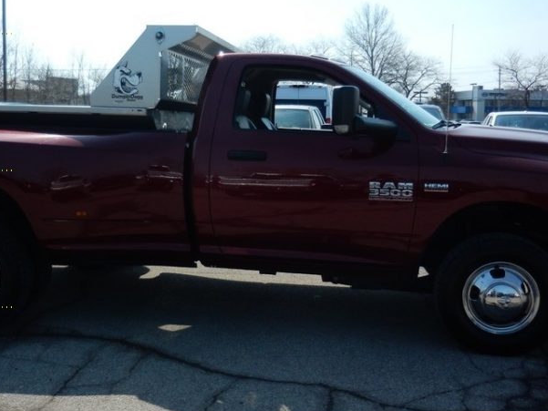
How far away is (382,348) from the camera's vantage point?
4477 millimetres

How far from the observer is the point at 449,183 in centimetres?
420

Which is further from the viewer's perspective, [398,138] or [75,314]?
[75,314]

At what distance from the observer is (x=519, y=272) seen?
4.25 m

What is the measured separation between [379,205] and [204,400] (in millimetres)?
1714

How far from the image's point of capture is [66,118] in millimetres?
4696

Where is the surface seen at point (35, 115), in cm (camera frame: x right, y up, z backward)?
(-183, 69, -469)

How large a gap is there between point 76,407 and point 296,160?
6.83 feet

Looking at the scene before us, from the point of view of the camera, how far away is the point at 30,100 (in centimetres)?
1383

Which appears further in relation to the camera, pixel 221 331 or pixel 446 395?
pixel 221 331

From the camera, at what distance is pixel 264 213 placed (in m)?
4.41

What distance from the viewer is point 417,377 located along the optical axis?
3997mm

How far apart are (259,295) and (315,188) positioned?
1.74 metres

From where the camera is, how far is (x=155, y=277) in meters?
6.27

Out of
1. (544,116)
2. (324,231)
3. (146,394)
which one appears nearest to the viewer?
(146,394)

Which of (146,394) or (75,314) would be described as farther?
(75,314)

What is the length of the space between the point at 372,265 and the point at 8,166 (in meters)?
2.73

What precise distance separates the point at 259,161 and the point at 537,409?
228 cm

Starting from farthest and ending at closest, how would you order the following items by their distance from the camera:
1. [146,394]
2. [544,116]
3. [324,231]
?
[544,116], [324,231], [146,394]

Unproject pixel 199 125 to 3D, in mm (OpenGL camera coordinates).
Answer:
(-543, 583, -4485)

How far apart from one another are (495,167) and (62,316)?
3.50m

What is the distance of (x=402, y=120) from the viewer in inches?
171

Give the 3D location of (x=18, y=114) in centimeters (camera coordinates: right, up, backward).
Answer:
(-196, 70, -470)
